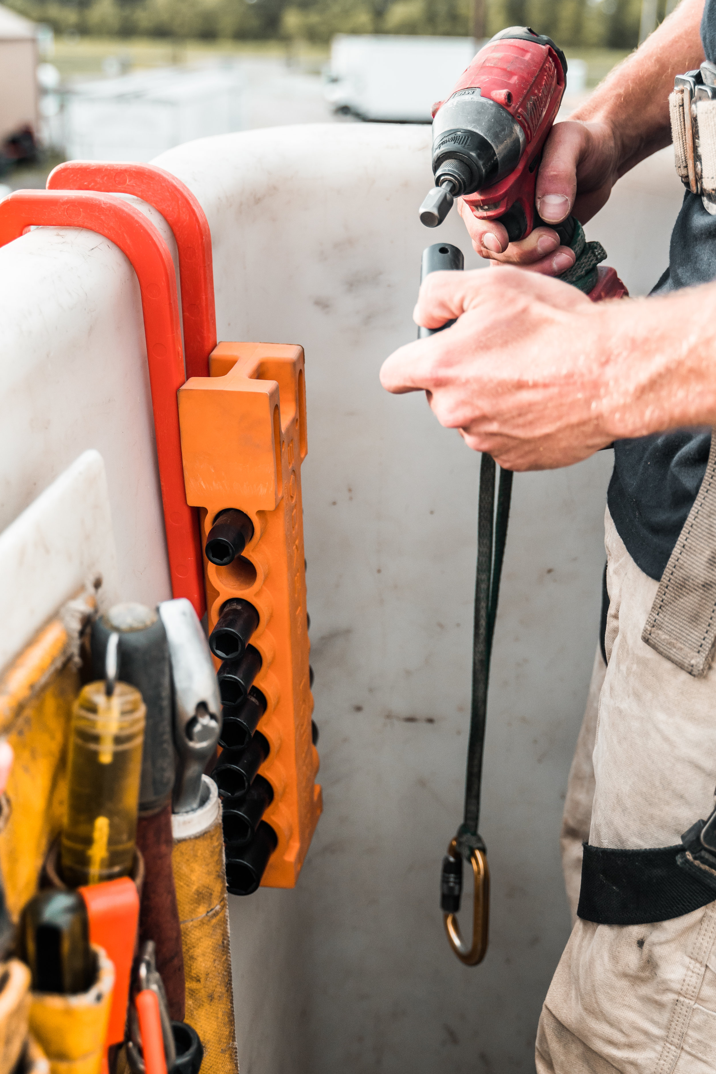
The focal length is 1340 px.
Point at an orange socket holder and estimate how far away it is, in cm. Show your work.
Position in the image: (269, 566)
Opposite edges: (235, 343), (295, 880)
Apparent size = √((295 − 235)² + (880 − 343)²) = 540 px
True size ≈ 38.6 cm
Depth = focal length × true size ÷ apparent size = 1340 × 38.6 ÷ 540 = 95.8 cm
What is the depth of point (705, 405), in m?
0.783
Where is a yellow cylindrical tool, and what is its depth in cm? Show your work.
Position in the image: (103, 785)
Opposite edges: (92, 882), (118, 682)
Apparent size = √((118 − 92)² + (882 − 682)²) = 202 px
True size ≈ 10.1 cm
Depth = focal length × true size ÷ apparent size = 1340 × 10.1 ÷ 202 = 67.0 cm
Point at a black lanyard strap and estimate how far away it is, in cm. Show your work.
Position in the image: (479, 712)
Opposite edges: (462, 957), (492, 459)
Apparent size = √((492 − 462)² + (957 − 459)²) = 499 px
True size ≈ 42.8 cm
Depth = focal length × true size ÷ apparent size = 1340 × 42.8 ÷ 499 = 114.9 cm
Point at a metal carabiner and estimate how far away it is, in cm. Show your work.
Position in the image: (477, 911)
Opposite edges: (469, 965), (476, 850)
Apparent size = √((476 − 469)² + (965 − 850)²) = 115 px
True size ≈ 10.4 cm
Depth = focal length × true size ÷ apparent size = 1340 × 10.4 ÷ 115 = 121.2 cm
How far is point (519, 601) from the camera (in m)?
1.256
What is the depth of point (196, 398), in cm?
89.0
